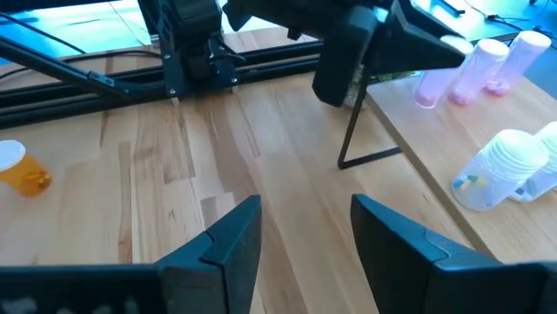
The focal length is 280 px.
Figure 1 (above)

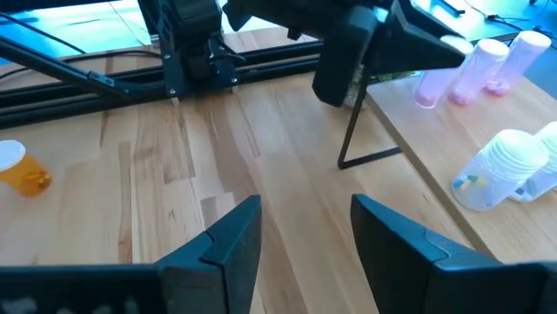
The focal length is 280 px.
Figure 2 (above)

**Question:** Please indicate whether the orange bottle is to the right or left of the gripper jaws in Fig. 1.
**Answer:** left

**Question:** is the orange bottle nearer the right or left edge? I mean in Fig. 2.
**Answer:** left

